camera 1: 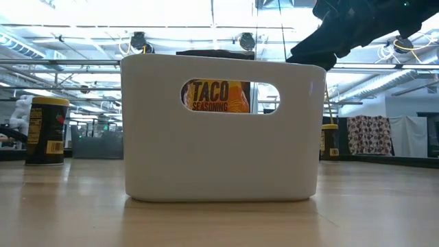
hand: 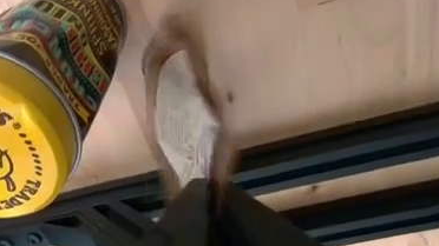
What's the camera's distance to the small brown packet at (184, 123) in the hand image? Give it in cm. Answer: 12.0
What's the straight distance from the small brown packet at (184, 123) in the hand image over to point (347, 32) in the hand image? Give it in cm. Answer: 11.2
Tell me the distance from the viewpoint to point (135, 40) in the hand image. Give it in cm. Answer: 18.7
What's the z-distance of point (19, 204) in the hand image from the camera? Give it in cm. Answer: 9.8
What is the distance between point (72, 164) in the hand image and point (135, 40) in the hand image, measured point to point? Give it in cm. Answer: 10.1
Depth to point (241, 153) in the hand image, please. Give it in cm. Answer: 22.3
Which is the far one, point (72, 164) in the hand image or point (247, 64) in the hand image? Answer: point (247, 64) in the hand image
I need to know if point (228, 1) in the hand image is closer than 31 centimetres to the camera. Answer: Yep.
